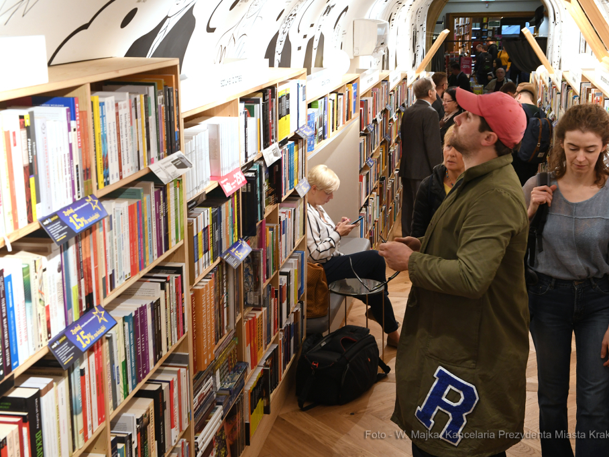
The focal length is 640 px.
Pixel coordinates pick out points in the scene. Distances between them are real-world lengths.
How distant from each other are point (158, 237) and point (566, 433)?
197cm

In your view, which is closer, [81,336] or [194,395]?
[81,336]

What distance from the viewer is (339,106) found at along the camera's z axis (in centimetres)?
552

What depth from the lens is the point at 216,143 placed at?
2756mm

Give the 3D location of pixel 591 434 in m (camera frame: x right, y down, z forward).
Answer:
(1.22, 0.87, 2.71)

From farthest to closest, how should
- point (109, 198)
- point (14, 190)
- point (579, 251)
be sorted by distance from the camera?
1. point (579, 251)
2. point (109, 198)
3. point (14, 190)

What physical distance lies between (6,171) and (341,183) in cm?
461

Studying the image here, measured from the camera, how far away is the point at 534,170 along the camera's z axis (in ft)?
22.0

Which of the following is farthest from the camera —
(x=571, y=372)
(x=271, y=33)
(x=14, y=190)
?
(x=271, y=33)

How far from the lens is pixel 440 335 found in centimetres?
221

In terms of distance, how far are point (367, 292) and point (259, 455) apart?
4.05ft

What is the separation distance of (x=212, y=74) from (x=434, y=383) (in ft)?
5.09

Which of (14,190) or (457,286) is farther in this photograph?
(457,286)

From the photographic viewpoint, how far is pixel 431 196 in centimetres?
384

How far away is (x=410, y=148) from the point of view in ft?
22.5

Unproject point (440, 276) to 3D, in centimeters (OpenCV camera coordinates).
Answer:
(44, 15, 206)

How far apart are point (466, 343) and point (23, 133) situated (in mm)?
1503

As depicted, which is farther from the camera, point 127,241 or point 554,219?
point 554,219

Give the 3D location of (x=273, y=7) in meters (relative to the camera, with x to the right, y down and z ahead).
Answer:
(-0.25, -1.74, 5.08)

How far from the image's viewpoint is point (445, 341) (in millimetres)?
2198

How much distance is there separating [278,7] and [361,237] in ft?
7.41

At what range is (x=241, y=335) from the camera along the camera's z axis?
3.25 m

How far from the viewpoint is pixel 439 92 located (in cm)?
1027
